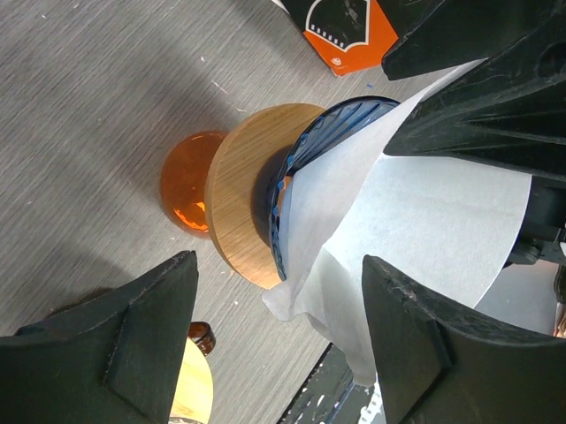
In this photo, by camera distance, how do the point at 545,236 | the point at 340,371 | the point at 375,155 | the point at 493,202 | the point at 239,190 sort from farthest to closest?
the point at 340,371
the point at 545,236
the point at 239,190
the point at 493,202
the point at 375,155

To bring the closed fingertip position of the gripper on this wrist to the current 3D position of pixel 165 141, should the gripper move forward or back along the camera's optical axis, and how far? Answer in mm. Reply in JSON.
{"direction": "forward", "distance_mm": 151}

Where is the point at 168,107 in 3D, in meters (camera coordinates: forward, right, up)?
(0.297, -0.089, 0.081)

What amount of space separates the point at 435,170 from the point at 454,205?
17 millimetres

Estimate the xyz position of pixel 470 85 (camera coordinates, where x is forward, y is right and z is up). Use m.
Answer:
(0.120, 0.060, 0.040)

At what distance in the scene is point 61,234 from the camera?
27.1 centimetres

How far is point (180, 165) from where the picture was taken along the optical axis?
0.996 ft

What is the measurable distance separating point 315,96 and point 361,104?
9.07 inches

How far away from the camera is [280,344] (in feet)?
1.264

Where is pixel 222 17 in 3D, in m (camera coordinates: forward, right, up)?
(0.309, -0.049, 0.158)

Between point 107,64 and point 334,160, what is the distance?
0.211m

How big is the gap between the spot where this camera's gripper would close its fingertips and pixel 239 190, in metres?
0.048

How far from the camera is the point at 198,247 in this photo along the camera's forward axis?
0.326 meters

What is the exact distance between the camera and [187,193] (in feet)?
1.017

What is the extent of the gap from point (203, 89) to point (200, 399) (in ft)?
0.751

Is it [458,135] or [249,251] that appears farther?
[249,251]

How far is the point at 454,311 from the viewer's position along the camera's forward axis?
8.7 centimetres

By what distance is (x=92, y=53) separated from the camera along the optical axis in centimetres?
26.5

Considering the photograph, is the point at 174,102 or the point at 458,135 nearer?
the point at 458,135

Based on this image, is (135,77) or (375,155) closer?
(375,155)

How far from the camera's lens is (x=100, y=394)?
7.2 cm

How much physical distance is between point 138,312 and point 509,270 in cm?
63.4

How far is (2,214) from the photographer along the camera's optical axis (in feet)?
0.825

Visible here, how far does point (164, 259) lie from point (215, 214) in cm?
15.3

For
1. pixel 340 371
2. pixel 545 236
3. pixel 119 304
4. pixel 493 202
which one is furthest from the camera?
pixel 340 371

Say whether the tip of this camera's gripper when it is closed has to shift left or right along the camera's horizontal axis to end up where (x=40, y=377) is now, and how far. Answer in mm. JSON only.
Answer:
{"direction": "left", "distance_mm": 33}

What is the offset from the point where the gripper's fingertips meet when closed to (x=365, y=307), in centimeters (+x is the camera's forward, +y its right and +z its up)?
(-1.1, 3.2, -1.6)
